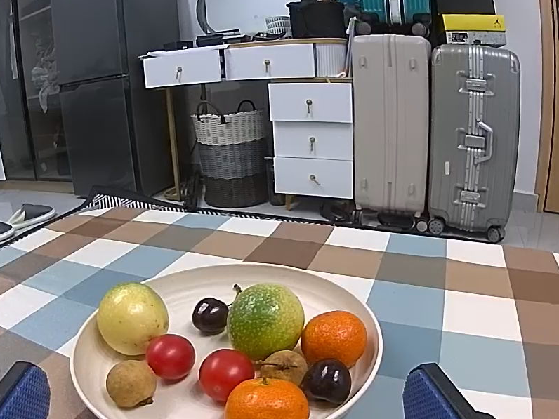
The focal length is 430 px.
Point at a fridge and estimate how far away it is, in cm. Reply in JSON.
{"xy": [114, 10], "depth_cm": 180.3}
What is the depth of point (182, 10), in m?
2.156
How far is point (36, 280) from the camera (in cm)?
41.8
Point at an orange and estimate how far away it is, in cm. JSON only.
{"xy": [262, 410], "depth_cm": 19.0}
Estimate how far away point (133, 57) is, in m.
1.927
